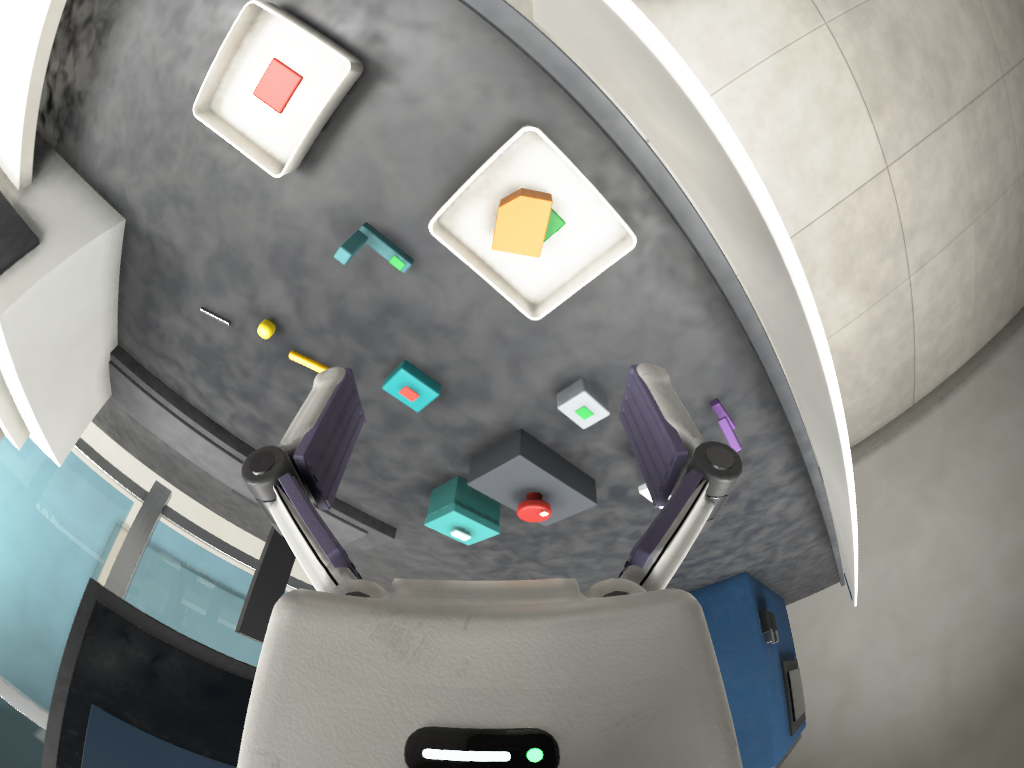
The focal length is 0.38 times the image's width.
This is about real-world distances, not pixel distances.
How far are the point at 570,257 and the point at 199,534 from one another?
1381 mm

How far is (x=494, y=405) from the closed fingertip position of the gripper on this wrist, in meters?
0.329

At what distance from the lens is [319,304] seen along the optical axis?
0.378 metres

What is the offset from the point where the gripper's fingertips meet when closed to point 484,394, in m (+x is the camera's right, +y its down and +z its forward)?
(-0.025, 0.009, 0.317)

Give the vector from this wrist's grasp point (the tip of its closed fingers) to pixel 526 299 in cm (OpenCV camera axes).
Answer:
(2.1, -8.2, 22.2)

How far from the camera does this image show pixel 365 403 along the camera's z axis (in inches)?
18.73

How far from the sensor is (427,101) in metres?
0.245

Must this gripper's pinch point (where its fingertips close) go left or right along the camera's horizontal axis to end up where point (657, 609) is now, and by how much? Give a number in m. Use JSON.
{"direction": "right", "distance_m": 0.029}

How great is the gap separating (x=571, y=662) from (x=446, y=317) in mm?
365

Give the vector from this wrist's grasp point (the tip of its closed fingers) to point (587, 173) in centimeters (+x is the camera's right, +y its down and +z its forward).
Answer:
(6.9, -17.5, 14.5)

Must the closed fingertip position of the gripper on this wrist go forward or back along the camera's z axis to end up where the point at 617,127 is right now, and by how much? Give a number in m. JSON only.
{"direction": "forward", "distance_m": 0.097}

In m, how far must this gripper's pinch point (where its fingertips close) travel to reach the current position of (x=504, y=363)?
0.285

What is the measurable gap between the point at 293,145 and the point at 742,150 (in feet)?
1.134

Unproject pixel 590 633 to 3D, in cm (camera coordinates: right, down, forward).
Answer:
(1.1, 3.5, 4.6)

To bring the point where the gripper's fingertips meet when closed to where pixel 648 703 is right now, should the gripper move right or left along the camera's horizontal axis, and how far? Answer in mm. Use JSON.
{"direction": "right", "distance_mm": 25}

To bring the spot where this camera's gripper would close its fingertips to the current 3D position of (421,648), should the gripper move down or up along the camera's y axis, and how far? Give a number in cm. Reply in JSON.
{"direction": "down", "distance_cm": 3.4}

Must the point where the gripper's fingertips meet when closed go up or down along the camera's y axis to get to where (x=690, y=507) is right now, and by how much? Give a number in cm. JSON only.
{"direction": "down", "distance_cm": 2.6}

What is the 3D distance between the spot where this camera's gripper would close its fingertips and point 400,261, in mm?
241

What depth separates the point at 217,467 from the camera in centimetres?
57.9

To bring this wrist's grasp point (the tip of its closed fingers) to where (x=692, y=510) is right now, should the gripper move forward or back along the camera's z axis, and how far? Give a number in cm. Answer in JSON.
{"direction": "back", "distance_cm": 5.6}
